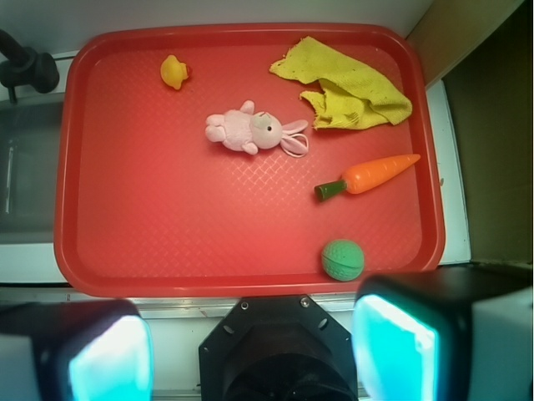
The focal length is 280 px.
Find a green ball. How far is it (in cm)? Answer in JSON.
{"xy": [342, 259], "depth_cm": 26.6}
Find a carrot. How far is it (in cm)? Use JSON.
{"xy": [368, 176], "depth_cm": 28.8}
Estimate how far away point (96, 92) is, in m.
0.318
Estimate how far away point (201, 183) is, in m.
0.306
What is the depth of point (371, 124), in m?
0.315
